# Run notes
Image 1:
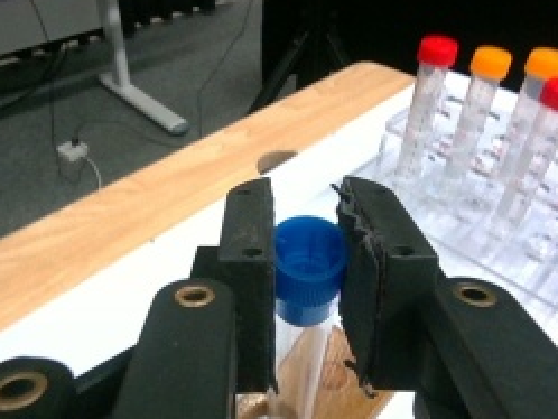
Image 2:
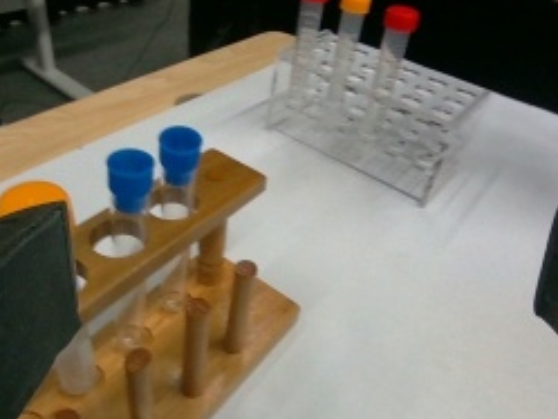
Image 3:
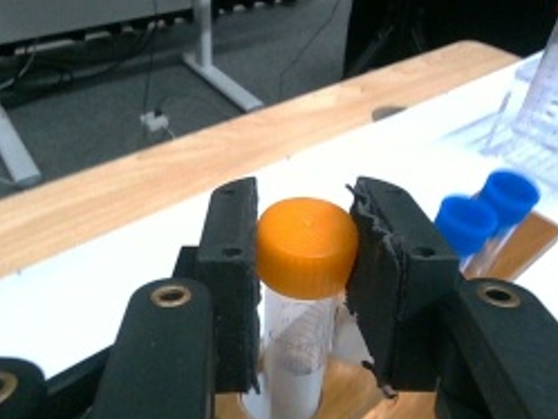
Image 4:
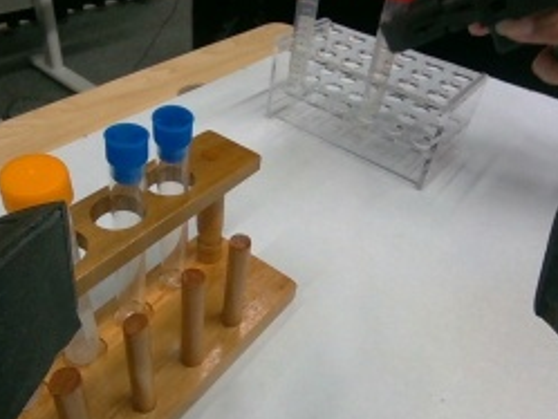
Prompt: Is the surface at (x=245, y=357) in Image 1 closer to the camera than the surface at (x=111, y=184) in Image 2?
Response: Yes.

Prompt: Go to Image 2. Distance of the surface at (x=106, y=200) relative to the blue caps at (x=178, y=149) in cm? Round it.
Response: 17 cm.

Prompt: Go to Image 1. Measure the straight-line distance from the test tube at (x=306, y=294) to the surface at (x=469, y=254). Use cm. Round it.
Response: 27 cm.

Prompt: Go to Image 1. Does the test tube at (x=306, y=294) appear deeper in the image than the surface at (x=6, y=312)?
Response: No.

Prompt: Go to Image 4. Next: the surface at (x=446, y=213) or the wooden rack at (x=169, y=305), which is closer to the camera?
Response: The wooden rack at (x=169, y=305).

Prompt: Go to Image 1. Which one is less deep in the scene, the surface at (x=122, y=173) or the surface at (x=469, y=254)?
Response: The surface at (x=469, y=254).

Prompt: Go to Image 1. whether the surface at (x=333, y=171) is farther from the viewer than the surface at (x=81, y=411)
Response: Yes.

